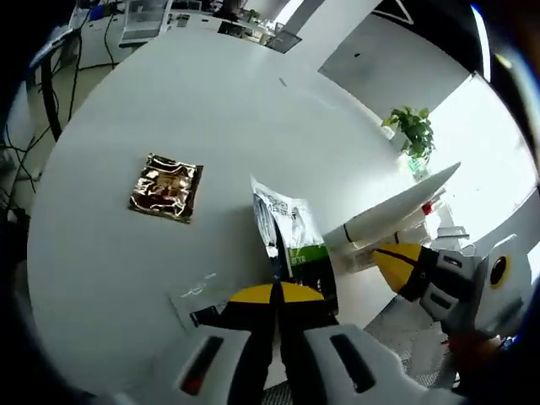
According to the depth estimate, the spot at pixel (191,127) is 0.198 meters from the camera.
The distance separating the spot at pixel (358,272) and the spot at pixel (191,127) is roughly 0.302 meters.
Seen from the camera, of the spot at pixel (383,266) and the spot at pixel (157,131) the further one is the spot at pixel (157,131).
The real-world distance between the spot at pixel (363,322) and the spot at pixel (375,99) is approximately 3.113 meters.
